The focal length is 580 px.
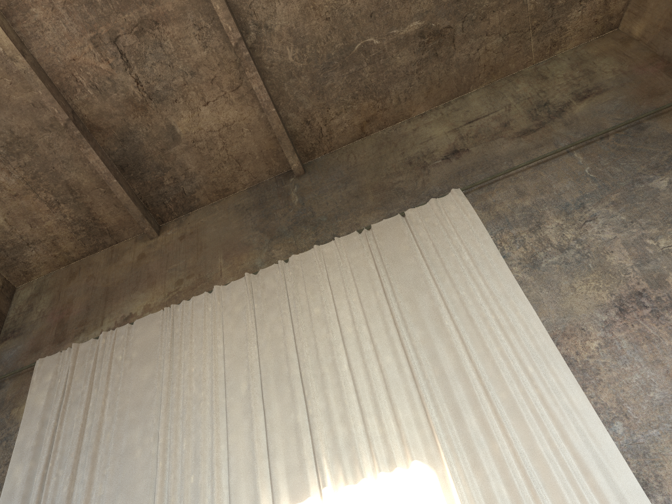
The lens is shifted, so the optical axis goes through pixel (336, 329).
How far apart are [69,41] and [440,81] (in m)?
6.35

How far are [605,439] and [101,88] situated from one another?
9.35 meters

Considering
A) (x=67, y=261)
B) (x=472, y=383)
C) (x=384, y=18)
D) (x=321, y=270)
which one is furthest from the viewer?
(x=67, y=261)

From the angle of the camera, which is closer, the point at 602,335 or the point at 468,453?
the point at 468,453

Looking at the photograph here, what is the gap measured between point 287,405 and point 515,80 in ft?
24.7

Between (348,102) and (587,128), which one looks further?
(348,102)

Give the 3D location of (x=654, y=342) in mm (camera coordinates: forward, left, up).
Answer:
(6331, -3497, -142)

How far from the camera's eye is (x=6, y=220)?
11.2 m

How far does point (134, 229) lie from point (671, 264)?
9555 millimetres

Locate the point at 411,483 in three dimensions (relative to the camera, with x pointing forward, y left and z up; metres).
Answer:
(6.15, -0.81, -1.63)

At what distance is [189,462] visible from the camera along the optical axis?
7.35 m

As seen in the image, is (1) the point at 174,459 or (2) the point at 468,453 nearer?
(2) the point at 468,453

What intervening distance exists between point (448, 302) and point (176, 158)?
629cm

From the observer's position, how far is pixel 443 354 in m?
7.02

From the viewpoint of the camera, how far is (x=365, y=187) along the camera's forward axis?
10127mm

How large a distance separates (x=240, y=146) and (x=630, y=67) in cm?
692

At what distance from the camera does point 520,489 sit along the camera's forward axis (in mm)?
5634

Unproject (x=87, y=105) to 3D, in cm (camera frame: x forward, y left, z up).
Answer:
(992, 427, 387)

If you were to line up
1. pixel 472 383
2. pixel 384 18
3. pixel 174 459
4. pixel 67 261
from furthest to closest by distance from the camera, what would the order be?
1. pixel 67 261
2. pixel 384 18
3. pixel 174 459
4. pixel 472 383

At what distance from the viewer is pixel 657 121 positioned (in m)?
8.59

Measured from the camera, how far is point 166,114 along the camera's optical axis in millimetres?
10258

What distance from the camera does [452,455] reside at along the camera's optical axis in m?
6.17

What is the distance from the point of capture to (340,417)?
22.9 ft
